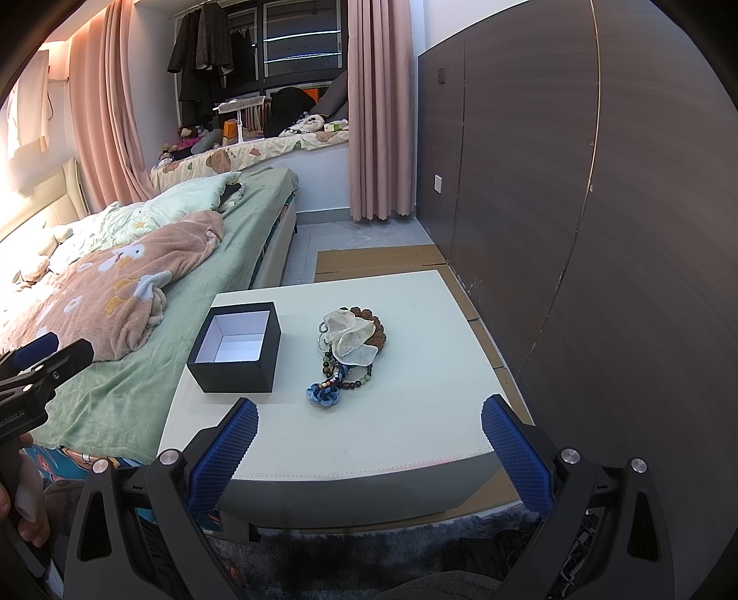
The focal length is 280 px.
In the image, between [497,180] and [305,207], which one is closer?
[497,180]

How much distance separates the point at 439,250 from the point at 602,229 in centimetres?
114.0

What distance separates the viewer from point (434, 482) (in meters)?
0.305

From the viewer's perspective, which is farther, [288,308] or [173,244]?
[173,244]

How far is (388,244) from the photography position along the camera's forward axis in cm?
165.9

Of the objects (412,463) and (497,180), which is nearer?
(412,463)

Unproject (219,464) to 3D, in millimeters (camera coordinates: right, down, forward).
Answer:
(-48, 48, 73)

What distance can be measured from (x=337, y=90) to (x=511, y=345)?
2001mm

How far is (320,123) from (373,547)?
2225mm

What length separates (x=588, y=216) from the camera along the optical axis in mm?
471

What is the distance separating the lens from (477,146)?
3.025 ft

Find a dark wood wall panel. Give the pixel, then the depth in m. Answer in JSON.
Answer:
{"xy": [576, 207], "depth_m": 0.505}

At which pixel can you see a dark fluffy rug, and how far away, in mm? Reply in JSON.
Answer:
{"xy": [369, 549], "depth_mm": 493}

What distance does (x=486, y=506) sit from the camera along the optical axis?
55.6 centimetres

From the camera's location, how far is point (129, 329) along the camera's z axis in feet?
1.281

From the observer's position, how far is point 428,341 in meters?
0.404

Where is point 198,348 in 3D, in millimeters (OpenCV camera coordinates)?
(-234, 44, 337)

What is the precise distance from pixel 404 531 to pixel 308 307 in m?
0.561

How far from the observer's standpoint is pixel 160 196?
3.070 feet
